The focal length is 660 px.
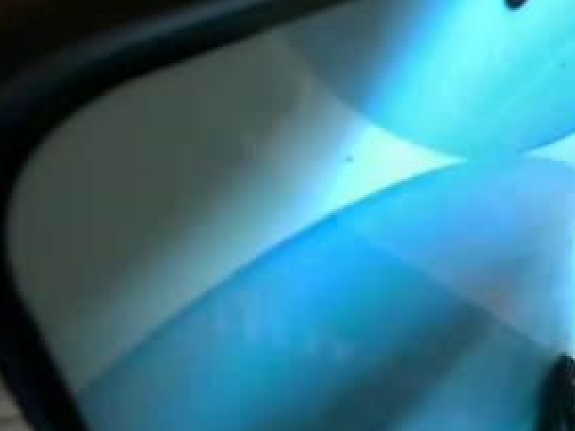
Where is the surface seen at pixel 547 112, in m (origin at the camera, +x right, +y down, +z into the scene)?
(0.028, -0.011, 0.066)

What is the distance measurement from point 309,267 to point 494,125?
0.077ft

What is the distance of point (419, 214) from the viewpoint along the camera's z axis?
6.8 centimetres

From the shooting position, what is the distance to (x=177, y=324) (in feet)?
0.208

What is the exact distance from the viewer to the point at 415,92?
5.9 cm

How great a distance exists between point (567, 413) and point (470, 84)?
0.049m

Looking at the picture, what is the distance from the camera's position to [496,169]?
68 millimetres

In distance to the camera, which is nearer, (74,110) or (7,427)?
(74,110)

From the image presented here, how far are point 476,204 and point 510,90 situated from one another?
0.53 inches

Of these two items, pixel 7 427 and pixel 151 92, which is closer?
pixel 151 92

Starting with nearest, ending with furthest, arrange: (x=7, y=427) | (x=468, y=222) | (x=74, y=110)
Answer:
(x=74, y=110), (x=468, y=222), (x=7, y=427)

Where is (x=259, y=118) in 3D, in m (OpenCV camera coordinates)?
(-0.002, -0.008, 0.055)

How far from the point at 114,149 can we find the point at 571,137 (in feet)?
0.157

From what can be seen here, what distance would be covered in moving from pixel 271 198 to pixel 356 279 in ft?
0.051

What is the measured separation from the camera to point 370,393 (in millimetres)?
81

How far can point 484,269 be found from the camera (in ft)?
0.253

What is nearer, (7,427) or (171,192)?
(171,192)

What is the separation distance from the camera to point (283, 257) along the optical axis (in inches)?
2.52

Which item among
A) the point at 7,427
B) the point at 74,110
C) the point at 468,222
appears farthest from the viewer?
the point at 7,427

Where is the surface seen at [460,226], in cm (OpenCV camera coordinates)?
(1.9, 0.1, 7.1)

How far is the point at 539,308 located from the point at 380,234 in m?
0.032

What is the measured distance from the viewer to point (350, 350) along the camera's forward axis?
75 millimetres

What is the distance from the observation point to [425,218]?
6.8 centimetres
